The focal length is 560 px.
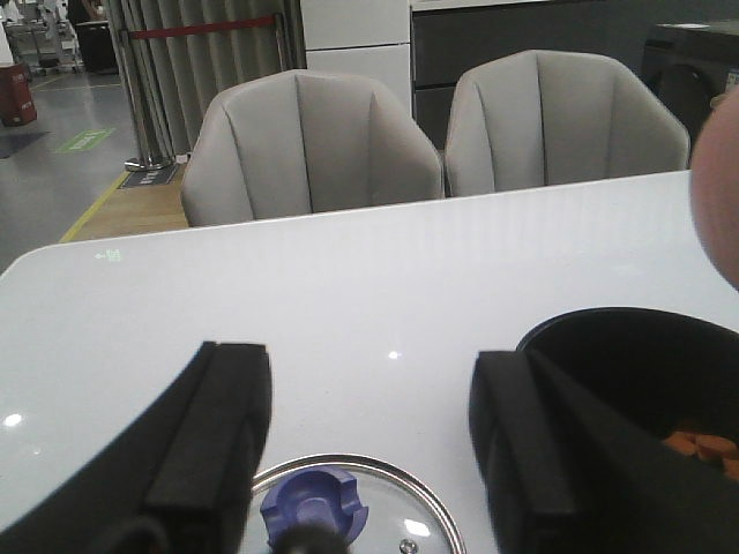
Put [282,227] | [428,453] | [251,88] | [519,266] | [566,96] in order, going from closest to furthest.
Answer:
[428,453] < [519,266] < [282,227] < [251,88] < [566,96]

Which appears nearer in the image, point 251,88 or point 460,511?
point 460,511

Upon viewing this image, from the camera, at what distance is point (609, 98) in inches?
45.41

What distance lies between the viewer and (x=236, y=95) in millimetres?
1078

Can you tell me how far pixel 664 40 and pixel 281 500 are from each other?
7.793 feet

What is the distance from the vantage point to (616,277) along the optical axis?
0.640 metres

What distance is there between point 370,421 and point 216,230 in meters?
0.472

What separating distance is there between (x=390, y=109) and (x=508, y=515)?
1059mm

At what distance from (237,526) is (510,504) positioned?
41 millimetres

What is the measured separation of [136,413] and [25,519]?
0.462 meters

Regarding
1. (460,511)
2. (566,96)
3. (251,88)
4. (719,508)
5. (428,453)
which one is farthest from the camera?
(566,96)

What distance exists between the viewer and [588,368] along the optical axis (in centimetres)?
43.3

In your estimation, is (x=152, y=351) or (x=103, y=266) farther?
(x=103, y=266)

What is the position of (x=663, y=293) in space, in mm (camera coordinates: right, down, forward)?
(309, 45, 602)

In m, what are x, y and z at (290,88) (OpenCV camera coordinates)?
(-0.158, -0.321, 1.118)

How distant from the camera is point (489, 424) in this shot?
99mm

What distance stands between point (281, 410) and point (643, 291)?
40.1 cm

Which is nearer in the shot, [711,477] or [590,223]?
[711,477]

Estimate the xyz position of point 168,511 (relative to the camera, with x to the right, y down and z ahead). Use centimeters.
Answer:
(-2.5, 3.2, 7.1)

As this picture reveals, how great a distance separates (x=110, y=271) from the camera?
0.728 metres

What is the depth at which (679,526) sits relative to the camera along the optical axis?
6.2cm

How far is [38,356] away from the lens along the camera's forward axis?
1.876ft

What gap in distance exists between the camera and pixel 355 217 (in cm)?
84.6
